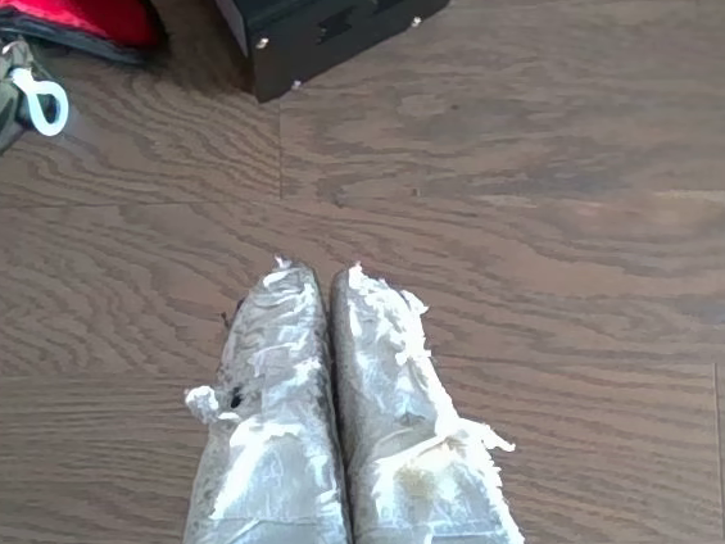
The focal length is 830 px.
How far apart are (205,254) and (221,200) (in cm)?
4.3

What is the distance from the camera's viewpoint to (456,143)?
2.139 feet

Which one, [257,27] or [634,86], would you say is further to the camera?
[634,86]

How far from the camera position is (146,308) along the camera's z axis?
0.611 m

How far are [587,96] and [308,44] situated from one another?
22.5 centimetres

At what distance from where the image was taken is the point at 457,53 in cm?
66.5

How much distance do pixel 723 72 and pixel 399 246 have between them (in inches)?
10.93

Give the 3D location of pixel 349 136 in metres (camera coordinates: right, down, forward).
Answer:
(-0.013, -0.102, 0.647)

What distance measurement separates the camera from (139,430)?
593 mm

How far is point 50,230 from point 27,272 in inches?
1.46

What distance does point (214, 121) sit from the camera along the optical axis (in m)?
0.642

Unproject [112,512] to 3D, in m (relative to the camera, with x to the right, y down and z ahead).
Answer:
(-0.185, 0.177, 0.581)

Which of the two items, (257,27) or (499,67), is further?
(499,67)

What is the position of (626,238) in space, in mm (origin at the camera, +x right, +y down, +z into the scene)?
(192, -23, 647)

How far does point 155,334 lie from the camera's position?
1.994 feet

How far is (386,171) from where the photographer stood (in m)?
0.644

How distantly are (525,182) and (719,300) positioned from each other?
0.165 meters

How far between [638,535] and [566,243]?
0.218 m

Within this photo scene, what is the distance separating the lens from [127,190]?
62.7 centimetres

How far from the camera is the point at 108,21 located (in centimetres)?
59.9
